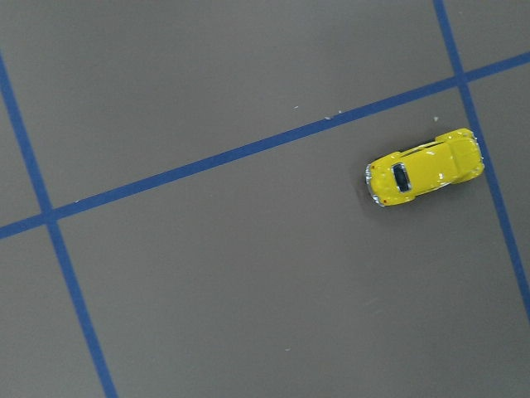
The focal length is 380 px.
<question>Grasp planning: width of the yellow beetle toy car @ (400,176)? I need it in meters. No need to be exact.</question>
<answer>0.04m</answer>
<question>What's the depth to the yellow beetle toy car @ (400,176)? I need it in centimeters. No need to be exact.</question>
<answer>34cm</answer>
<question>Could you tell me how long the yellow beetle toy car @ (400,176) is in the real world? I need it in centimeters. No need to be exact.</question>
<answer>11cm</answer>
